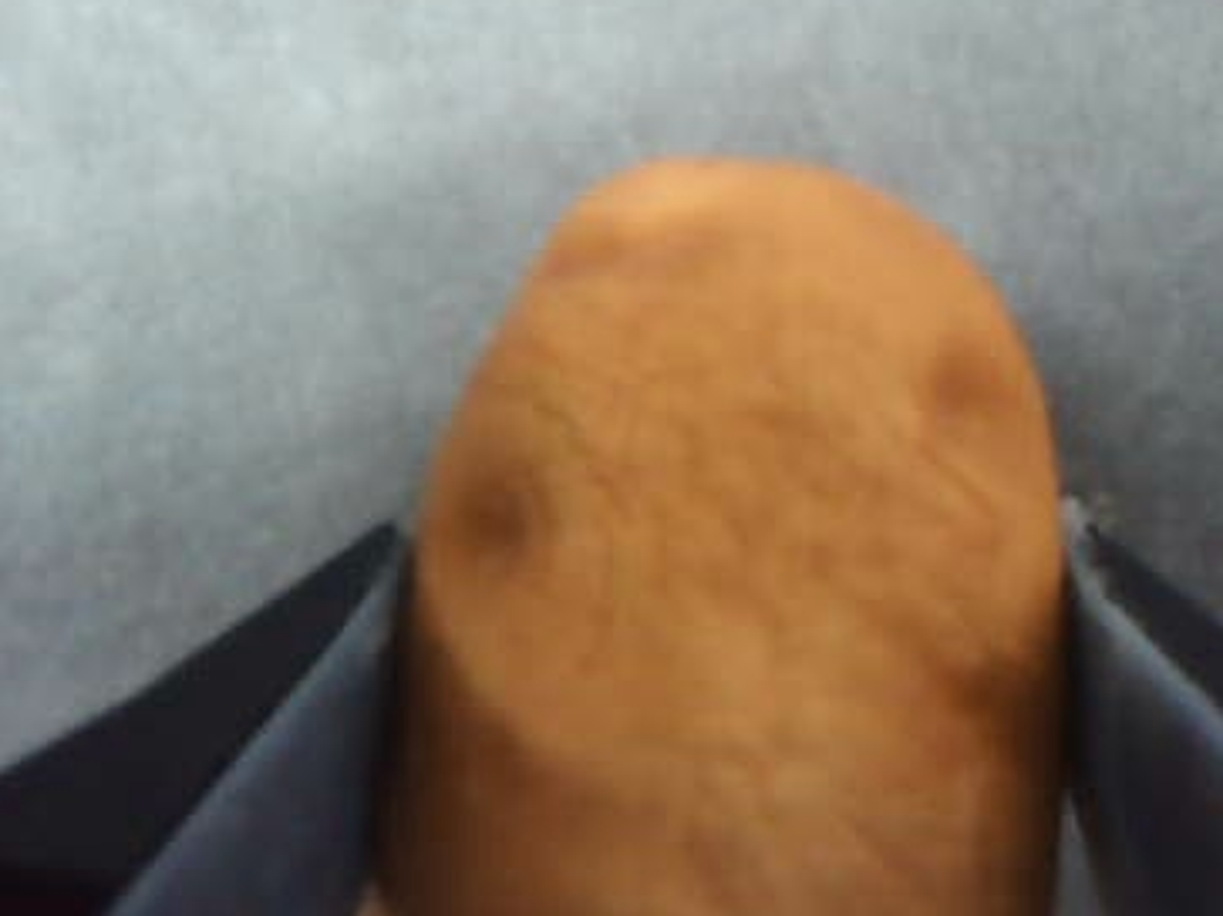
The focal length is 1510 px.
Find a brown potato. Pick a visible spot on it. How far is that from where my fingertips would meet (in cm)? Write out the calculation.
Where the fingertips would meet: at (746, 564), depth ≈ 13.4 cm
Brown potato: at (732, 644), depth ≈ 9.6 cm
Ahead = object depth - fingertip depth = 9.6 - 13.4 = -3.8 cm
Right of the fingertips ≈ -0.1 cm
Down from the fingertips ≈ -0.2 cm
Total distance = √(ahead² + right² + down²) = √((-3.8)² + (-0.1)² + (-0.2)²) = 3.8 cm
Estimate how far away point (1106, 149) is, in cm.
18.8
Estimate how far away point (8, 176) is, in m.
0.199
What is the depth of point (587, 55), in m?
0.200
